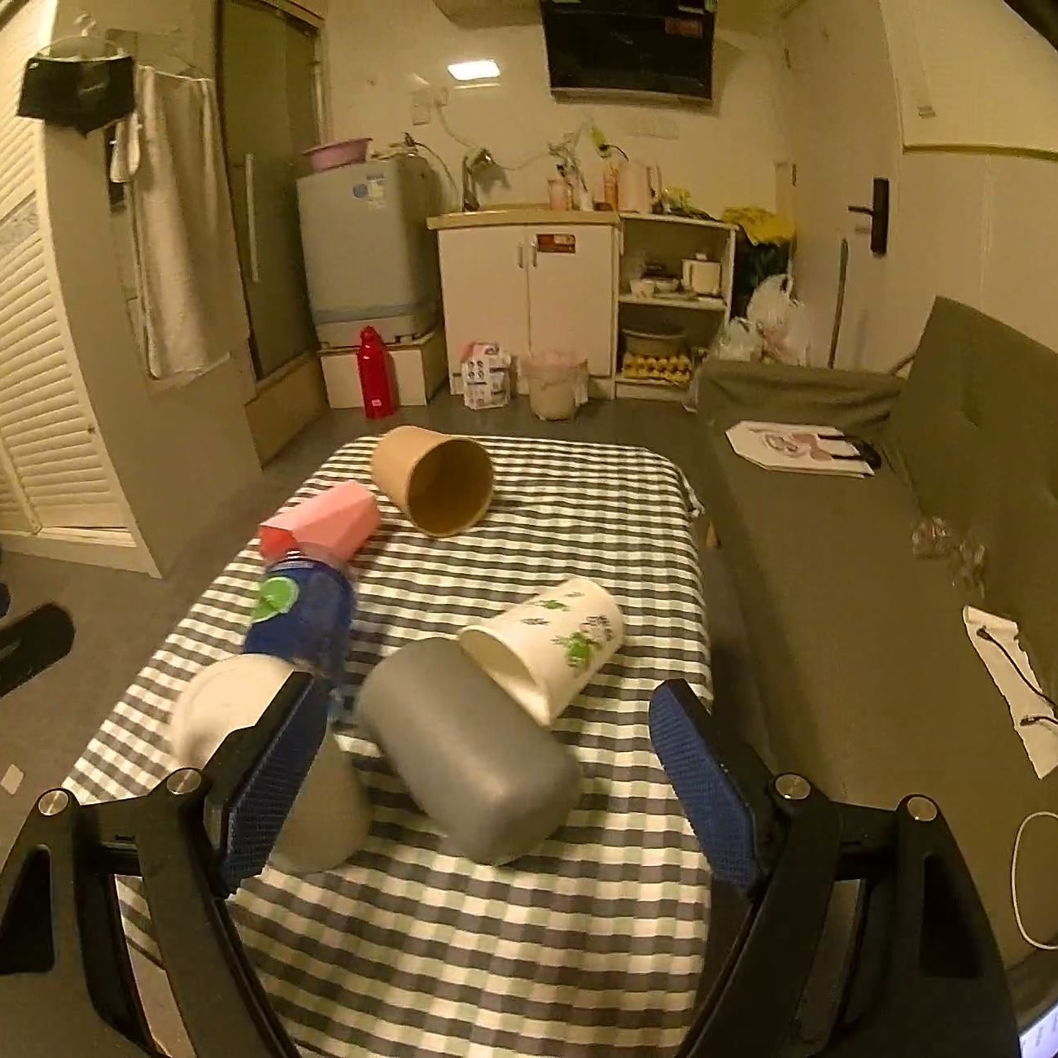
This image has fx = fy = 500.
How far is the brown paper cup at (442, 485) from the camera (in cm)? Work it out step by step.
True span ≈ 11.0 cm
Opposite edges: (371, 469), (491, 497)
Span in the image = √((491 - 371)² + (497 - 469)²) = 123 px
Distance = focal length · true span / span in the image = 500 · 11.0 / 123 = 44.7 cm
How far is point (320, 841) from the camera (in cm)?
19.1
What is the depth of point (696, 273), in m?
1.767
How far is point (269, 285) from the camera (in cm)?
162.6
